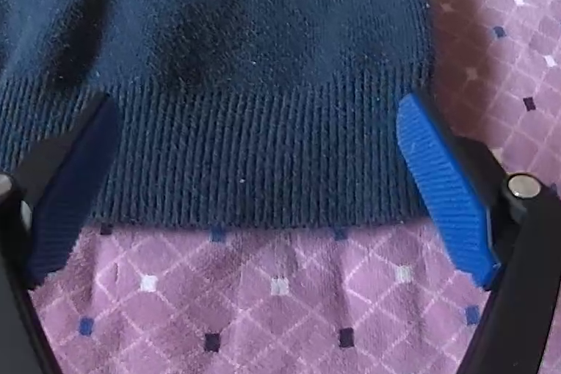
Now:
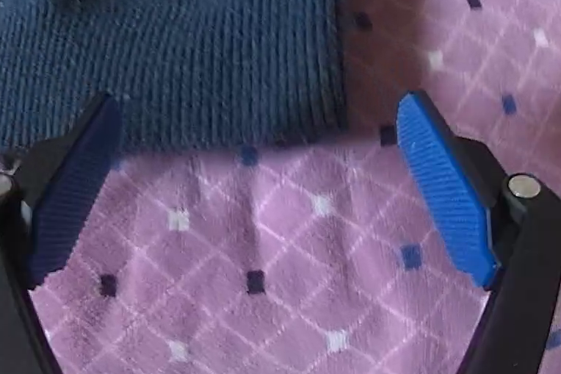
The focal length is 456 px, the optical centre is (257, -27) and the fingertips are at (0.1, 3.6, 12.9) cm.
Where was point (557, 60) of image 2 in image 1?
out of view
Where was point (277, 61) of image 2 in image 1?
[379, 157]
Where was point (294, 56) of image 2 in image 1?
[394, 153]
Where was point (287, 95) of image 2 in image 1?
[388, 188]
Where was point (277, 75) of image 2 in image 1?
[378, 169]
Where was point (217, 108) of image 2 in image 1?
[325, 194]
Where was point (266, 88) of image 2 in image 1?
[368, 180]
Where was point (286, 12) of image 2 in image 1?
[386, 113]
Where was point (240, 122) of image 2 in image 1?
[345, 207]
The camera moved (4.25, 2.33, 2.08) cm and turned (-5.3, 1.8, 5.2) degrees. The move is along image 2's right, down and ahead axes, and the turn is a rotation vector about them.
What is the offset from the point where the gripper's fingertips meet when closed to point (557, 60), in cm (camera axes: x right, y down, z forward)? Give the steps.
In image 1: out of view, so can't triangulate
Estimated depth ≈ 16.0 cm
Right of the camera ≈ 12.8 cm
Down from the camera ≈ 3.7 cm
From the fingertips = (right, down, depth) - fingertips = (12.8, 3.7, 16.0) - (0.1, 3.6, 12.9) = (12.7, 0.1, 3.1) cm
Would the fingertips close on that exact spot? no
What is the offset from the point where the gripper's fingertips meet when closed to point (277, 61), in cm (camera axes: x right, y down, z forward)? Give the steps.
In image 1: (379, 157)
Lens distortion: too large to triangulate
Estimated depth ≈ 15.8 cm
Right of the camera = (x - centre x) × depth / focal length = (277 - 257) × 15.8 / 456 = 0.7 cm
Down from the camera = (y - centre y) × depth / focal length = (61 - (-27)) × 15.8 / 456 = 3.0 cm
From the fingertips = (right, down, depth) - fingertips = (0.7, 3.0, 15.8) - (0.1, 3.6, 12.9) = (0.6, -0.6, 2.9) cm
Would the fingertips close on that exact spot? no
